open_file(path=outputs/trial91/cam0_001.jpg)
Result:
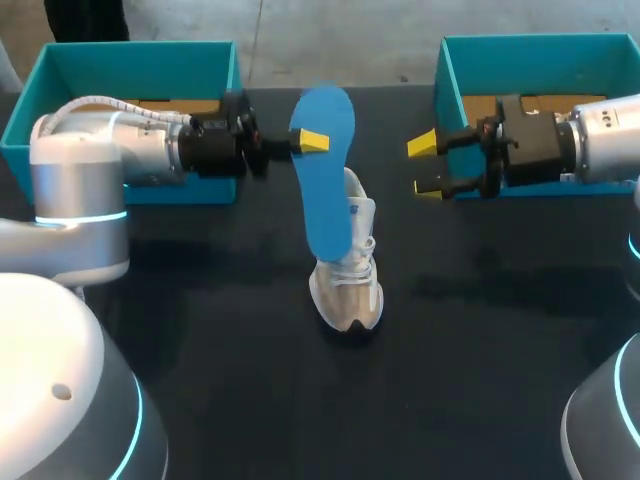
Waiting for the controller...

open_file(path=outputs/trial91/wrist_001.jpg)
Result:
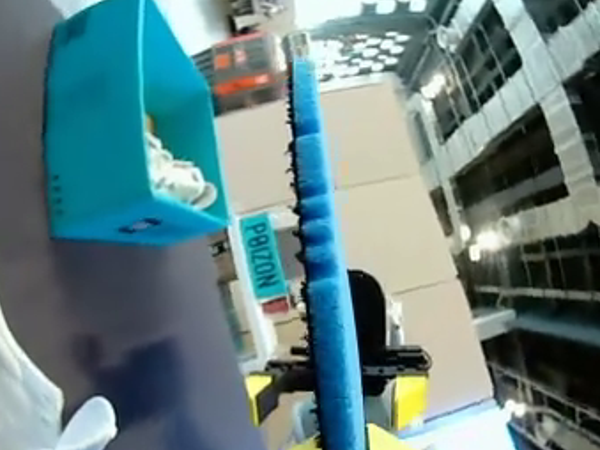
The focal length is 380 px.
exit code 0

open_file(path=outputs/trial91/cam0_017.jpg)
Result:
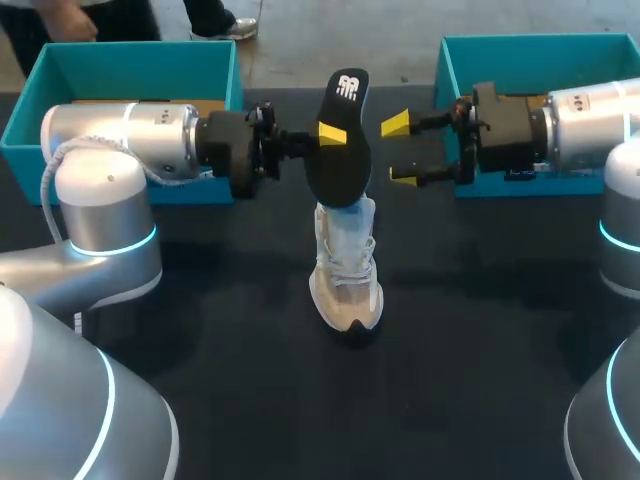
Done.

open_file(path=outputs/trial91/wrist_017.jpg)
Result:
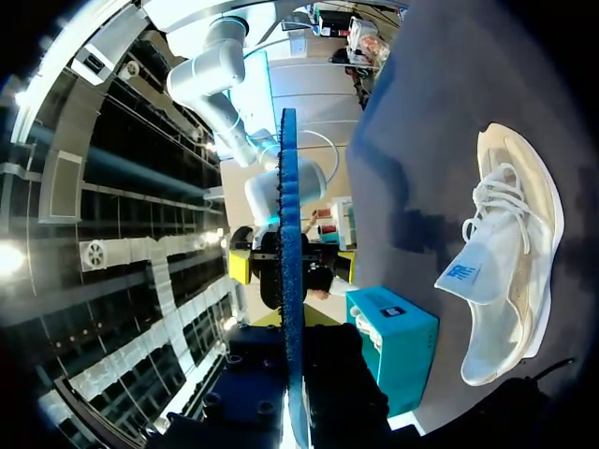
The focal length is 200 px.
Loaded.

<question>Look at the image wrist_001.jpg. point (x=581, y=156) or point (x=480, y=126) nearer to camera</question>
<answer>point (x=581, y=156)</answer>
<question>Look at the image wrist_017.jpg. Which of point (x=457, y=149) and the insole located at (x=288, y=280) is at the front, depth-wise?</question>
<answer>insole located at (x=288, y=280)</answer>
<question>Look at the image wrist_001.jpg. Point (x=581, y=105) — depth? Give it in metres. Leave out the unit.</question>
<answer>4.29</answer>
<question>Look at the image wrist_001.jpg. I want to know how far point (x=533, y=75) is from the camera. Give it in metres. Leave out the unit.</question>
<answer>4.84</answer>
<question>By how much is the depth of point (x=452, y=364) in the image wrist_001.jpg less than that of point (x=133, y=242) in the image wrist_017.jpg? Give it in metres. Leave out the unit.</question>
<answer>1.66</answer>
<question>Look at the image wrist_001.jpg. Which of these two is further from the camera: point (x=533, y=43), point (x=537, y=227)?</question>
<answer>point (x=537, y=227)</answer>
